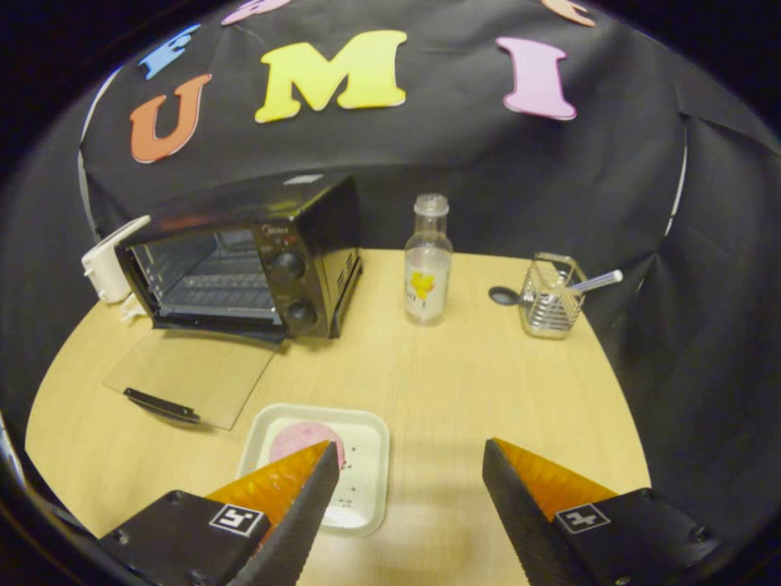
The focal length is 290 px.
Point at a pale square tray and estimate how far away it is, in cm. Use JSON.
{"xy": [368, 473], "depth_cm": 26.7}
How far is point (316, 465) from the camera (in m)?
0.117
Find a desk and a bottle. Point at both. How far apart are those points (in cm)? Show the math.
Desk: at (459, 381), depth ≈ 38.1 cm
Bottle: at (427, 258), depth ≈ 37.3 cm
Gap across the image ≈ 19.0 cm
Depth gap = 38.1 - 37.3 = 0.8 cm
Straight-line distance = sqrt(gap across the image^2 + depth gap^2) = sqrt(19.0^2 + 0.8^2) = 19.0 cm
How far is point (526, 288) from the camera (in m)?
0.450
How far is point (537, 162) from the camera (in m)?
0.518
